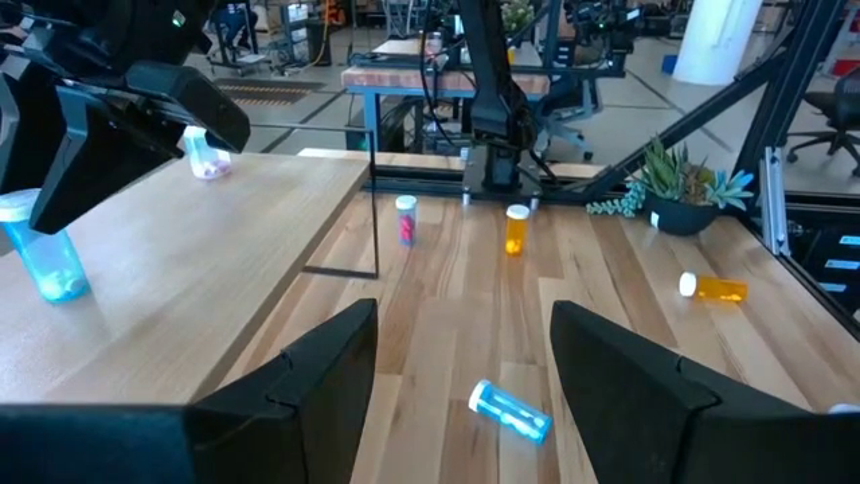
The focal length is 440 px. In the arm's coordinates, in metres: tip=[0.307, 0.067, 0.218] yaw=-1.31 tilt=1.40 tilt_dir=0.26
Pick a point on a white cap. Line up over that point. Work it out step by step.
White cap: at (19, 200)
Where the gripper would land: below the image
Gap right in the image: about -0.229 m
Gap up in the image: about 0.121 m
Image right, in the arm's axes = (cos(yaw), sin(yaw)) = (cos(-1.31), sin(-1.31)) = (0.258, -0.966)
Image up, in the arm's axes = (-sin(yaw), cos(yaw)) = (0.966, 0.258)
Move = gap right * image right + gap up * image up = -0.229 * (0.258, -0.966) + 0.121 * (0.966, 0.258) = (0.058, 0.252) m
Goal = tip + move = (0.307, 0.067) + (0.058, 0.252) = (0.365, 0.319) m
Length of the move = sqrt(0.058^2 + 0.252^2) = 0.259 m
Lined up before the move (within 0.02 m)? 0.259 >= 0.02, so no
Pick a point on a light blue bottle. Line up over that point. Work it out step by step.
Light blue bottle: at (493, 404)
Where the gripper would land: below the image
Gap right in the image: about 0.038 m
Gap up in the image: about 0.157 m
Image right, in the arm's axes = (cos(yaw), sin(yaw)) = (cos(-1.31), sin(-1.31)) = (0.258, -0.966)
Image up, in the arm's axes = (-sin(yaw), cos(yaw)) = (0.966, 0.258)
Move = gap right * image right + gap up * image up = 0.038 * (0.258, -0.966) + 0.157 * (0.966, 0.258) = (0.161, 0.004) m
Goal = tip + move = (0.307, 0.067) + (0.161, 0.004) = (0.468, 0.071) m
Length of the move = sqrt(0.161^2 + 0.004^2) = 0.161 m
Lined up before the move (within 0.02 m)? 0.161 >= 0.02, so no
